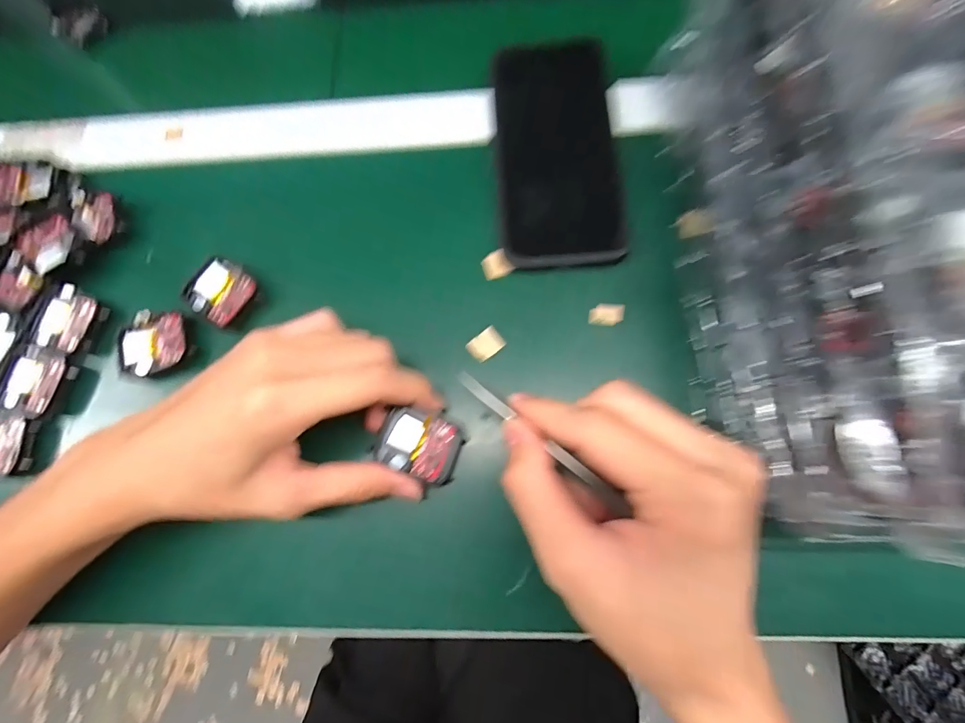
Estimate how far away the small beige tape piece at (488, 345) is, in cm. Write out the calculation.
Edge pixels: (471, 355), (499, 333)
Real span ≈ 2.1 cm
Span in pixels = √((499 - 471)² + (355 - 333)²) = 36 px
Focal length ≈ 420 px
Depth = focal length · real span / span in pixels = 420 · 2.1 / 36 = 24.5 cm
